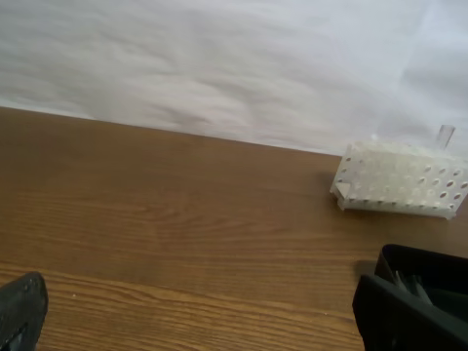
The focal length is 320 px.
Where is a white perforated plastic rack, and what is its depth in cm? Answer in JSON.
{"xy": [403, 178], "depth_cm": 43.7}
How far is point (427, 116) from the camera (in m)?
0.573
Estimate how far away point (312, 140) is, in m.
0.614
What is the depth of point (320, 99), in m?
0.573
